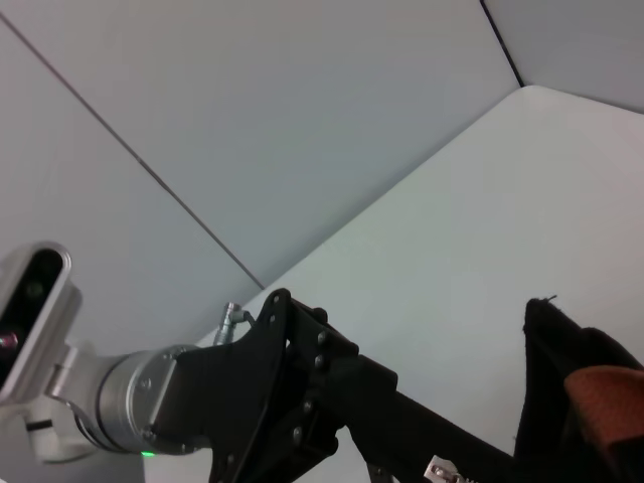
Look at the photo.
| the spot at (x=533, y=30) camera depth (m) | 0.631 |
| depth reading for the spot at (x=39, y=196) (m) | 0.620 |
| estimated depth of the spot at (x=30, y=179) (m) | 0.611 |
| farther target (the spot at (x=167, y=185), the spot at (x=48, y=446)) | spot at (x=167, y=185) |
| the spot at (x=179, y=144) distance from lens (m) | 0.642 |
| the spot at (x=206, y=211) range from camera (m) | 0.683 |
